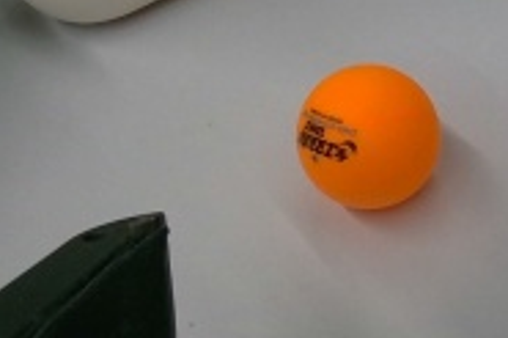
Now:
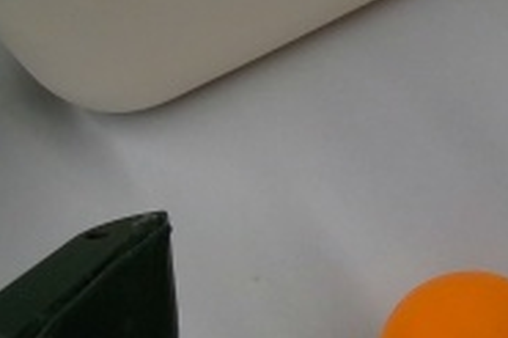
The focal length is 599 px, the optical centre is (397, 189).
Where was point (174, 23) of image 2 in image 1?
out of view
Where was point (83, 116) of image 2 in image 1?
[60, 29]
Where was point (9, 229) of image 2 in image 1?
[5, 114]
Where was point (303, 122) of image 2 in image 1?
[245, 19]
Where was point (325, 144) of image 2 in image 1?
[263, 32]
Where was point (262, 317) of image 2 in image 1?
[216, 149]
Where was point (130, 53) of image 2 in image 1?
out of view
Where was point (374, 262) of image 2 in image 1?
hidden
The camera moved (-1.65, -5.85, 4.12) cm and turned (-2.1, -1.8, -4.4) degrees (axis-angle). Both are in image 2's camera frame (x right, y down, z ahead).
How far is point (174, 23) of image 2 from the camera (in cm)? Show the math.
In image 1: out of view, so can't triangulate
Depth by eye ≈ 17.5 cm
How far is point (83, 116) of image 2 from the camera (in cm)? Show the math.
In image 1: (60, 29)
Lens distortion: small
Corrected for the turn = (60, 29) rotated by (2.1, 1.8, 4.4) degrees = (95, -17)
Shift in y = -17 − 116 = -133 px
Pixels from centre = -17 − 189 = -206 px
Depth = (focal length × move down − pixels from centre × move ahead) ÷ shift = (599 × (-5.85) − (-206) × 4.12) ÷ (-133) = (-3504.15 − (-848.72)) ÷ (-133) = -2655.43 ÷ (-133) = 20.0 cm
